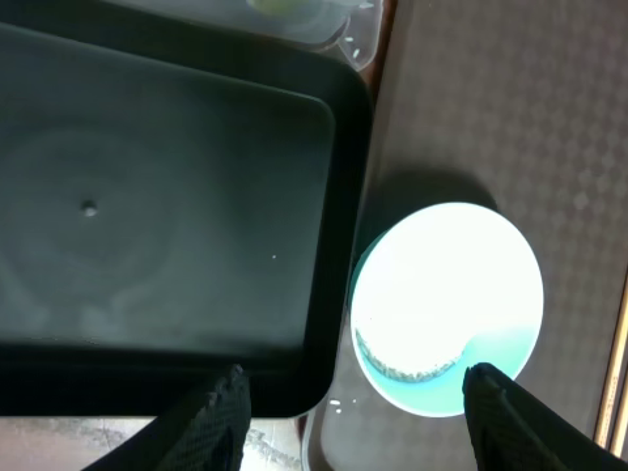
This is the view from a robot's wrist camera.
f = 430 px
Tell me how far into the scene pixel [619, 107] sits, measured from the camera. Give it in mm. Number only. 300
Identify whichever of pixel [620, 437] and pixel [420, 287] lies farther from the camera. pixel [620, 437]
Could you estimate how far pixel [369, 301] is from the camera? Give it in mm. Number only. 258
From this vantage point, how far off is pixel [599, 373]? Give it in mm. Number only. 313
